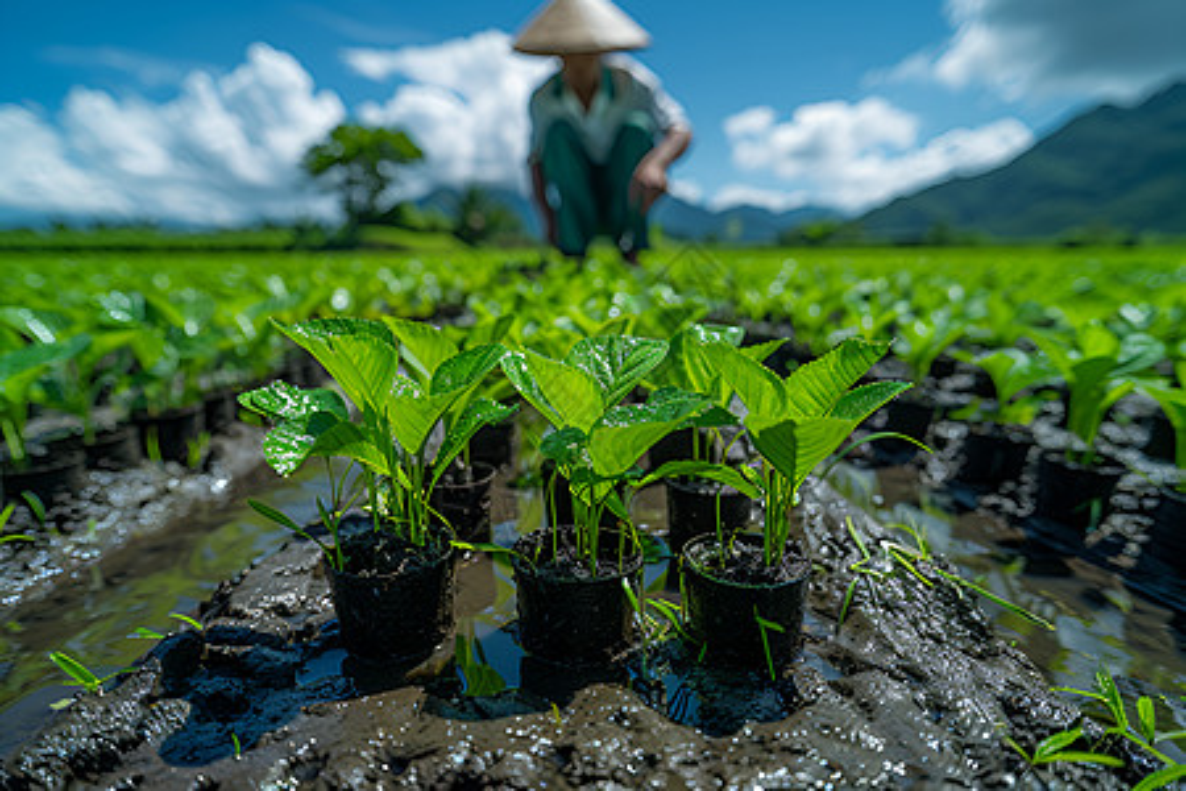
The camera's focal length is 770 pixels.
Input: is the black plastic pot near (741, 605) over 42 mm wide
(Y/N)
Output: Y
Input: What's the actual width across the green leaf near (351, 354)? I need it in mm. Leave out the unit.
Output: 46
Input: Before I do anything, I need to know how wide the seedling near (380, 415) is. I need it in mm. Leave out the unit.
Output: 181
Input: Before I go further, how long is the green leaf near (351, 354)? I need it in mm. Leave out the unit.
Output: 88
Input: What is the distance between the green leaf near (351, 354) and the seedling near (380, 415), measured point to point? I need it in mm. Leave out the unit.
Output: 56
